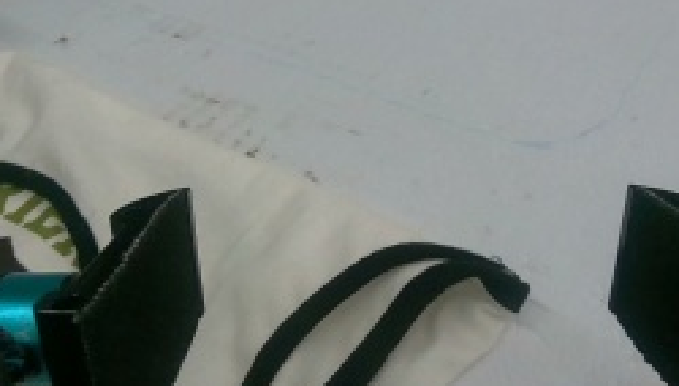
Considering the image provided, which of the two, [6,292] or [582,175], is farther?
[582,175]

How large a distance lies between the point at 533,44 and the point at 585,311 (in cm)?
14.8

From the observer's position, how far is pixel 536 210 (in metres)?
0.209

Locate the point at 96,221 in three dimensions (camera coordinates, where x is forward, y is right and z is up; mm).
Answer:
(236, -97, -12)

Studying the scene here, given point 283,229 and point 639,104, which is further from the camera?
point 639,104

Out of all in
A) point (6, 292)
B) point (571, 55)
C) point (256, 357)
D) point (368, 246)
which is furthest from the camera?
point (571, 55)

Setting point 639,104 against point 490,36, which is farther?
point 490,36

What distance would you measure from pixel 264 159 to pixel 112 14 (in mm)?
188

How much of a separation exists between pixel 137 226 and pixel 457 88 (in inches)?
7.88

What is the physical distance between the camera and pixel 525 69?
26.8 centimetres

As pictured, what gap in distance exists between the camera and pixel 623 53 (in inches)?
10.46

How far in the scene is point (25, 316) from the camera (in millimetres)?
76

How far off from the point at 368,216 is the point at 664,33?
0.169 m

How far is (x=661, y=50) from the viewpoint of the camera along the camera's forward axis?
0.865ft

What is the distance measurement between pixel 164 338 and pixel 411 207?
13.8cm

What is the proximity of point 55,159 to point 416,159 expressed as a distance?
0.538 ft

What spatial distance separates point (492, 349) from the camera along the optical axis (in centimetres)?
17.4

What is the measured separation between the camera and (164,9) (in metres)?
0.365

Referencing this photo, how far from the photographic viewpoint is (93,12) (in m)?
0.378

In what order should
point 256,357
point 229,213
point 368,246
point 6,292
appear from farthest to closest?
point 229,213 → point 368,246 → point 256,357 → point 6,292

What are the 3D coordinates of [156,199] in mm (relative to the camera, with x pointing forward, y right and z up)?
(100, -31, -1)

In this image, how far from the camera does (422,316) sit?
182 millimetres

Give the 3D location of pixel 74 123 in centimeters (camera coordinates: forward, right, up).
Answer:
(29.0, -12.8, 3.3)
